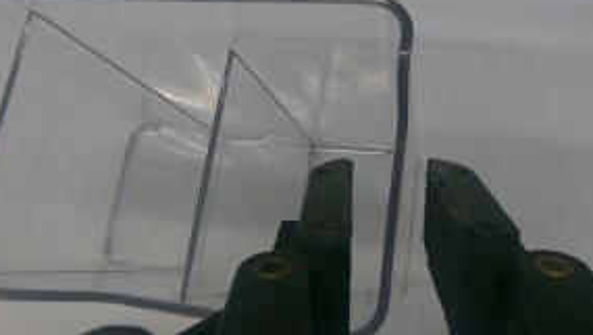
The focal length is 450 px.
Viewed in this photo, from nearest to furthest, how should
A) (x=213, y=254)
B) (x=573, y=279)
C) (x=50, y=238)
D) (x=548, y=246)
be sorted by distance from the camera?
1. (x=573, y=279)
2. (x=548, y=246)
3. (x=213, y=254)
4. (x=50, y=238)

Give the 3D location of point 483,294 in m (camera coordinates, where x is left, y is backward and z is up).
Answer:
(-0.032, -0.074, -0.022)

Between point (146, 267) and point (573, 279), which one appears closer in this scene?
point (573, 279)

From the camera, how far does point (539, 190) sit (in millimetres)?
155

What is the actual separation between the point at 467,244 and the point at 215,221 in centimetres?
13.1

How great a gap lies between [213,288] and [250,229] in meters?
0.027

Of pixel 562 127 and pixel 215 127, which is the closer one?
pixel 562 127

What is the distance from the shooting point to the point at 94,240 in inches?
8.05

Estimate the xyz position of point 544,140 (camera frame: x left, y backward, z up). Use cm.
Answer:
(-9.2, -15.8, 1.0)

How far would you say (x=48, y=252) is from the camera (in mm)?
210

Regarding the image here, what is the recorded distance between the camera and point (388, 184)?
6.75 inches

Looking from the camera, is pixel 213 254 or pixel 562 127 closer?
pixel 562 127

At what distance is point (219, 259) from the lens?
185 mm

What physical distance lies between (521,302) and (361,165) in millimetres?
115

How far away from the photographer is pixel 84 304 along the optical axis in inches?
7.78

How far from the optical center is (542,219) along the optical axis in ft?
0.499

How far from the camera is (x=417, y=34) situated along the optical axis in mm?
182

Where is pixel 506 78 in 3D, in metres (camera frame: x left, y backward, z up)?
(-0.082, -0.167, 0.035)

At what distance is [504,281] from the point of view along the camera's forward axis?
0.071 meters

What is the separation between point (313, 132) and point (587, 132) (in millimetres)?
104

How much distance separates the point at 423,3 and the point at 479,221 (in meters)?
0.137

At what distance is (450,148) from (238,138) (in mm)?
87

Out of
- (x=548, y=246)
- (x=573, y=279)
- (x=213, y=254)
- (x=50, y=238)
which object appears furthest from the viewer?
(x=50, y=238)
